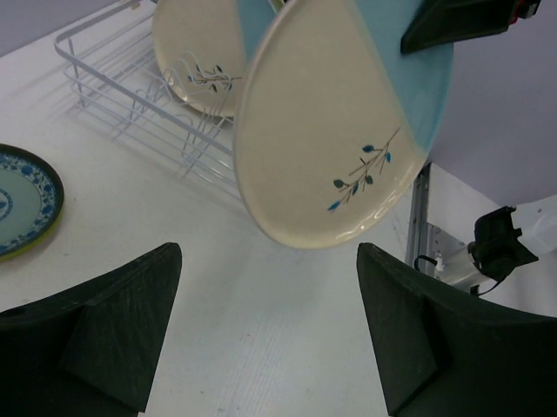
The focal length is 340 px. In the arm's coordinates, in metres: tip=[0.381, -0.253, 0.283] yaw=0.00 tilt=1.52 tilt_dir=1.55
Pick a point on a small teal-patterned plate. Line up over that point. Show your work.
Small teal-patterned plate: at (31, 190)
Spot straight below the gripper: (171, 371)
Gap right in the picture ≈ -0.191 m
Gap up in the picture ≈ 0.169 m
Picture right, in the arm's axes = (cos(yaw), sin(yaw)) = (cos(0.00), sin(0.00)) = (1.000, 0.000)
Picture up, in the arm's axes = (-sin(yaw), cos(yaw)) = (0.000, 1.000)
Move = gap right · picture right + gap up · picture up = -0.191 · (1.000, 0.000) + 0.169 · (0.000, 1.000) = (-0.191, 0.169) m
Target = tip + move = (0.381, -0.253) + (-0.191, 0.169) = (0.190, -0.084) m
Distance to move = √((-0.191)² + 0.169²) = 0.255 m
Lined up to begin with (within 0.02 m)? 0.255 ≥ 0.02, so no
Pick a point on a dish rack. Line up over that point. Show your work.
Dish rack: at (120, 87)
Spot straight below the gripper: (171, 371)
Gap right in the picture ≈ -0.127 m
Gap up in the picture ≈ 0.273 m
Picture right, in the arm's axes = (cos(yaw), sin(yaw)) = (cos(0.00), sin(0.00)) = (1.000, 0.000)
Picture up, in the arm's axes = (-sin(yaw), cos(yaw)) = (0.000, 1.000)
Move = gap right · picture right + gap up · picture up = -0.127 · (1.000, 0.000) + 0.273 · (0.000, 1.000) = (-0.127, 0.273) m
Target = tip + move = (0.381, -0.253) + (-0.127, 0.273) = (0.254, 0.020) m
Distance to move = √((-0.127)² + 0.273²) = 0.301 m
Lined up to begin with (within 0.02 m)? 0.301 ≥ 0.02, so no
